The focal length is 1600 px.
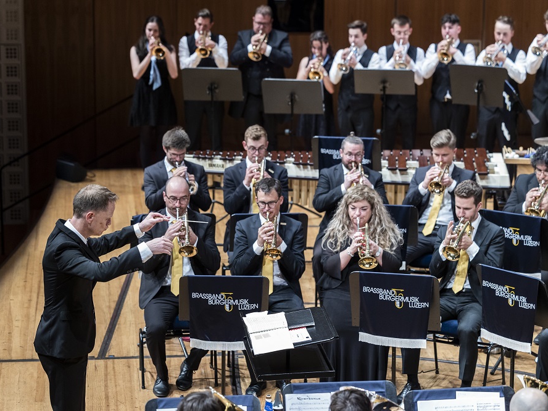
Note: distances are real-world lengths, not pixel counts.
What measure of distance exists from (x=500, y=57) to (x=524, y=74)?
0.52 meters

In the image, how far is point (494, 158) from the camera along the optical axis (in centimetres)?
1622

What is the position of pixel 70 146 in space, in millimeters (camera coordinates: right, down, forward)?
(-3084, -891, 24196)

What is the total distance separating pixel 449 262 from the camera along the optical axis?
11397mm

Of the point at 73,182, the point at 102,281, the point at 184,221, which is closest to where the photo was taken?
the point at 102,281

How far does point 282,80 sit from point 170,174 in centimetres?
334

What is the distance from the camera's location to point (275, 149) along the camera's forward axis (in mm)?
20313

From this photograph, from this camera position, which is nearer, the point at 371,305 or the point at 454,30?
the point at 371,305

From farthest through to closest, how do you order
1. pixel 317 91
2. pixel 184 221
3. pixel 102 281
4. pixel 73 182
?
pixel 73 182, pixel 317 91, pixel 184 221, pixel 102 281

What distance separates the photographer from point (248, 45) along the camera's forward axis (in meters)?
18.6

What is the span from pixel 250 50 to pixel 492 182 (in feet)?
14.8

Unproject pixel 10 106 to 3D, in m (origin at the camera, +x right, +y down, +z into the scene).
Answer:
(-3.88, -1.46, 23.58)

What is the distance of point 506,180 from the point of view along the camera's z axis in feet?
49.2

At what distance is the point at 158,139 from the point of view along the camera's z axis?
789 inches

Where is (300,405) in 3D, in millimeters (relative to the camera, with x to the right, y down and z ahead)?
(135, 1005, 8023)

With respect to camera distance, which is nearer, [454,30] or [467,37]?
[454,30]

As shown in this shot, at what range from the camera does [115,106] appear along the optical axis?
24.1 metres

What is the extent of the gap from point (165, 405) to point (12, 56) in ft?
53.3

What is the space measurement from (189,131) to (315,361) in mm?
10729

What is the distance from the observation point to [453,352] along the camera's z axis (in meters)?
12.4

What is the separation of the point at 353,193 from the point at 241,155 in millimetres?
4991

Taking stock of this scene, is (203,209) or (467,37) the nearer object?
(203,209)

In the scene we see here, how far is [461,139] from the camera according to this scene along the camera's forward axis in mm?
19483
